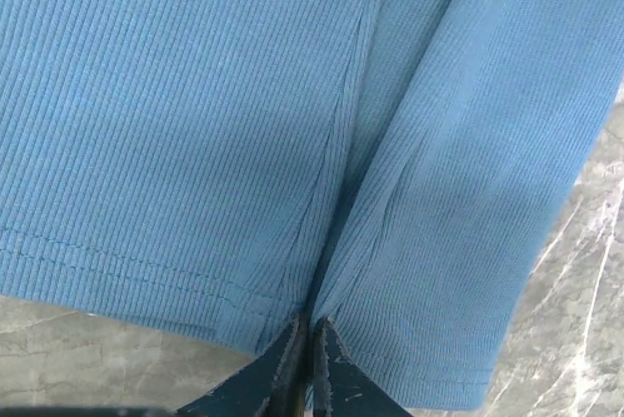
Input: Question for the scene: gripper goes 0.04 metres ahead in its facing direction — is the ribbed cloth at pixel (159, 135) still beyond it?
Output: nope
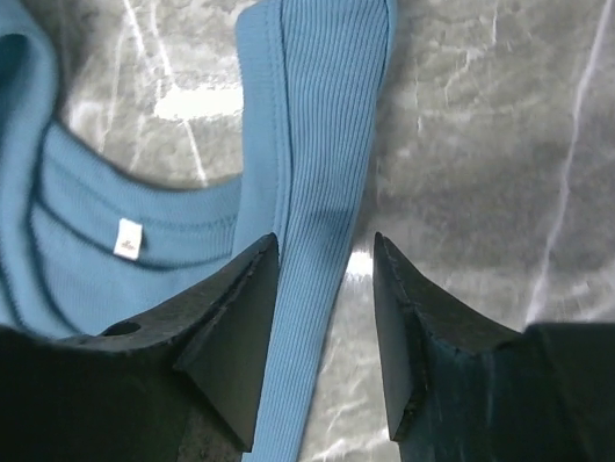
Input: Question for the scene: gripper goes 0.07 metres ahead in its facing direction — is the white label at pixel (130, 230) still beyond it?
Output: nope
